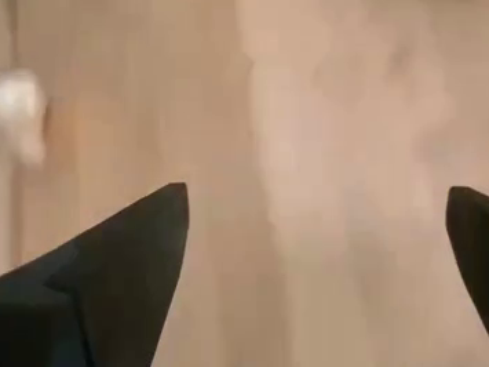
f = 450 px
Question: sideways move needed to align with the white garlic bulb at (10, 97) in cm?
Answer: left 20

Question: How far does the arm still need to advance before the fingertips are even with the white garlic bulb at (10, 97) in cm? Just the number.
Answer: 21

